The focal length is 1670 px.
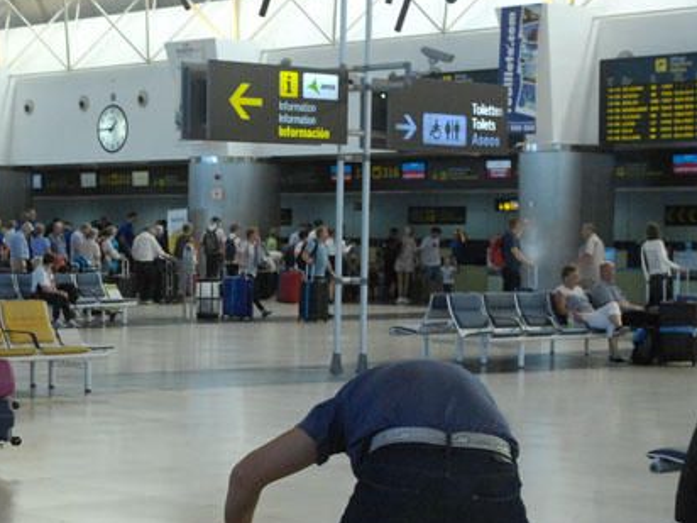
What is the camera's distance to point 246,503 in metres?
4.03

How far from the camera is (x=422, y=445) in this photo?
3906 millimetres

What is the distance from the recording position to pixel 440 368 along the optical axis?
13.6ft

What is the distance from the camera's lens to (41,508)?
9.04m

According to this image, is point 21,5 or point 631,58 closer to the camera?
point 631,58

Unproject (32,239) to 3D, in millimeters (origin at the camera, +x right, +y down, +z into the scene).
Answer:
(-5757, -409, 30125)

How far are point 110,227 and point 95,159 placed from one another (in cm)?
274

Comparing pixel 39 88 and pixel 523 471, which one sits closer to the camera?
pixel 523 471

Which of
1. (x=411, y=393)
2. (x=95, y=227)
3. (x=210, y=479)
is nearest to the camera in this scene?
(x=411, y=393)

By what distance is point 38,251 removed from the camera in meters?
29.9

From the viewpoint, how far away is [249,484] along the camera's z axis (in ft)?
13.1

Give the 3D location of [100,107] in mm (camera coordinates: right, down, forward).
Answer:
(-5649, -3528, 37832)

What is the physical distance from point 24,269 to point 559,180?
9785 mm

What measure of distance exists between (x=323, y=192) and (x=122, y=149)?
4.74 metres

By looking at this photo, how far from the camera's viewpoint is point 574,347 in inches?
929

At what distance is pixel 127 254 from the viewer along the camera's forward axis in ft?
118

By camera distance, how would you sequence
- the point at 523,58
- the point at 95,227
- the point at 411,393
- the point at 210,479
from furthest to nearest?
the point at 95,227, the point at 523,58, the point at 210,479, the point at 411,393

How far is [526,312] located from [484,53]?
1234cm

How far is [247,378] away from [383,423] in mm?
13600

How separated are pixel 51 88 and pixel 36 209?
3.73 meters

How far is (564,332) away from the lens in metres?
20.4

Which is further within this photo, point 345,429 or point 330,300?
point 330,300

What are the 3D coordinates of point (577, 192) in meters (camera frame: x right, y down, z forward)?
(4.12, -1.25, 31.01)
